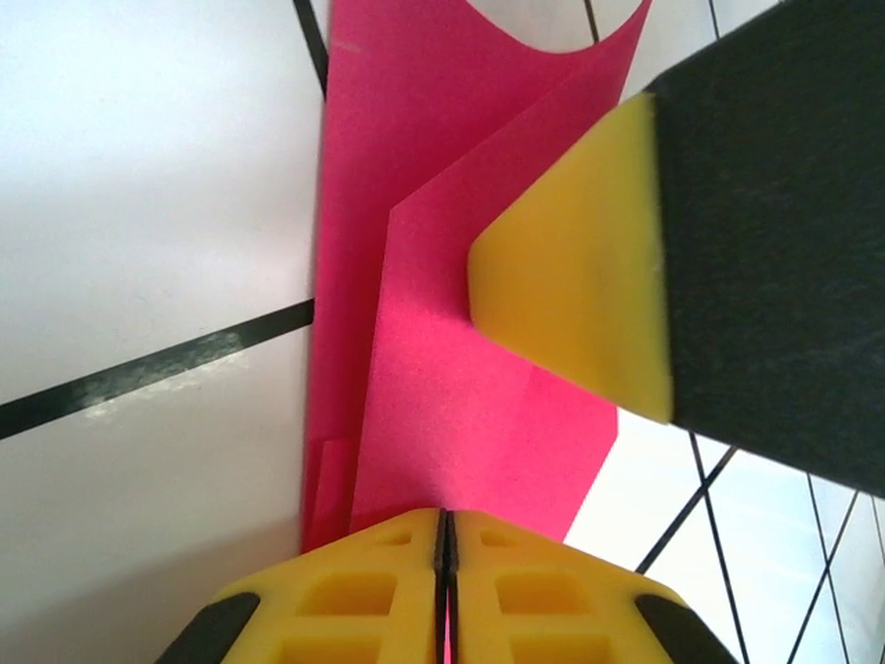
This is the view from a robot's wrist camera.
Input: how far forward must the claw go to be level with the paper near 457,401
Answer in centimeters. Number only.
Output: 2
